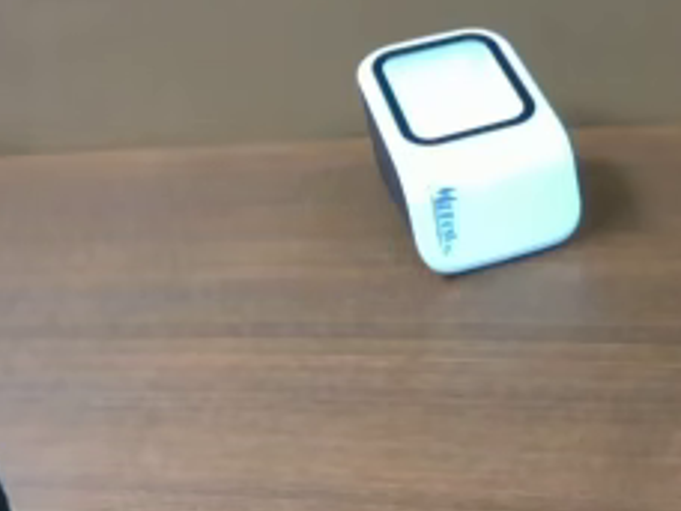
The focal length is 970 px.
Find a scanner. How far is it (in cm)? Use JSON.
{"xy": [470, 150], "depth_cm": 48.6}
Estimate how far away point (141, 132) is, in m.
0.704
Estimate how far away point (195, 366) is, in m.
0.452
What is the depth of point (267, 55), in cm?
65.6
